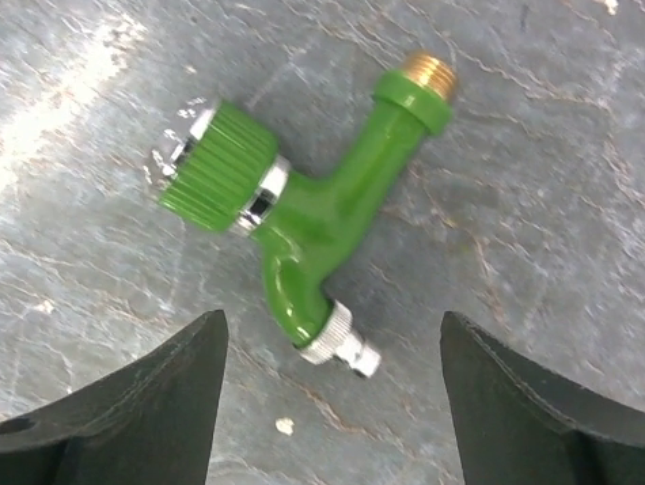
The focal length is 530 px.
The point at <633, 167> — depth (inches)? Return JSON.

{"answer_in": 8.2}

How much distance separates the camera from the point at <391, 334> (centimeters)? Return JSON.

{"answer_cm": 20.7}

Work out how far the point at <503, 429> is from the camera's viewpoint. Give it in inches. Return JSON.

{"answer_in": 3.7}

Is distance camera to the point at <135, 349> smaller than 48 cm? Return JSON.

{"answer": true}

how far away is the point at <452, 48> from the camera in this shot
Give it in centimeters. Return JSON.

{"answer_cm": 19.0}

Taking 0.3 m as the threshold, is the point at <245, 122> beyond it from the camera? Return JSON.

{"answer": false}

